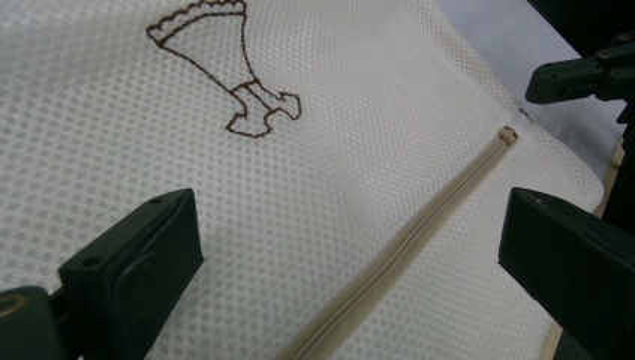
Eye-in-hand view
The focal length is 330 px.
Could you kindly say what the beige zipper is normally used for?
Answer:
Opening and closing something
What distance separates the point at (x=468, y=285) from the point at (x=541, y=204) in cm?
Answer:
9.6 centimetres
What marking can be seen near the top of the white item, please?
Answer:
A brown embroidered outline
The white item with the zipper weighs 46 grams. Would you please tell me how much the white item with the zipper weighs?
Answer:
The white item with the zipper weighs 46 grams.
Estimate, in the real 3D scene, the distance from the point at (x=571, y=167) to the zipper at (x=420, y=242). In cm, please.
Answer:
15.1 centimetres
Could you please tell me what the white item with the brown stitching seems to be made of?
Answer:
It seems to be made of a white mesh fabric.
